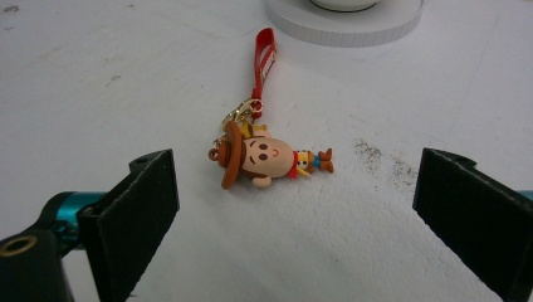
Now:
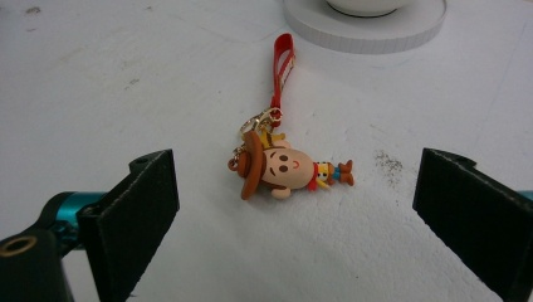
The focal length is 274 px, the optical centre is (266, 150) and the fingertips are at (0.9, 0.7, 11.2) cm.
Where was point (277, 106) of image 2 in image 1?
[257, 97]
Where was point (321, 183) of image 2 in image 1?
[301, 171]
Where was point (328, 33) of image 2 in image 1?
[309, 27]
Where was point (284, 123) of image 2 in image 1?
[266, 115]
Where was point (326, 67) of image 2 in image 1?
[307, 60]
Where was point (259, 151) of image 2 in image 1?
[239, 140]
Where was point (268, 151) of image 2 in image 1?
[248, 140]
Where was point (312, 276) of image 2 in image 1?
[293, 261]
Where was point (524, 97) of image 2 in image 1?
[497, 86]
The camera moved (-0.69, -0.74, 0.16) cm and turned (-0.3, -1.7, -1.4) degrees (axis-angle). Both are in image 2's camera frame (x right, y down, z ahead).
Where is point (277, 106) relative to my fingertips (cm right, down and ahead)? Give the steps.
Same point in image 1: (257, 97)
Lens distortion: small, but there's too little parallax to triangulate reliably
Depth by eye ≈ 19.2 cm
Right of the camera = (x − centre x) × depth / focal length = (277 − 266) × 19.2 / 274 = 0.8 cm
Down from the camera = (y − centre y) × depth / focal length = (106 − 150) × 19.2 / 274 = -3.1 cm
Offset = (right, down, depth) − fingertips = (0.8, -3.1, 19.2) − (0.9, 0.7, 11.2) = (-0.1, -3.8, 8.0) cm
Would the fingertips close on that exact spot? no
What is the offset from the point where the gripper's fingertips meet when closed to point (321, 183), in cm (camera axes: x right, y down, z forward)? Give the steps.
Same point in image 1: (301, 171)
Lens distortion: small
With the camera's turn undone = (301, 171) rotated by (0.3, 1.7, 1.4) degrees = (309, 171)
Shift in x = 309 − 321 = -12 px
Pixels from centre = 309 − 266 = 43 px
Depth = (focal length × move right − pixels from centre × move ahead) / shift = (274 × (-0.69) − 43 × 0.16) / (-12) = (-189.06 − 6.88) / (-12) = -195.94 / (-12) = 16.3 cm
Right of the camera = (x − centre x) × depth / focal length = (321 − 266) × 16.3 / 274 = 3.3 cm
Down from the camera = (y − centre y) × depth / focal length = (183 − 150) × 16.3 / 274 = 2.0 cm
Offset = (right, down, depth) − fingertips = (3.3, 2.0, 16.3) − (0.9, 0.7, 11.2) = (2.4, 1.3, 5.1) cm
Would the fingertips close on that exact spot? no
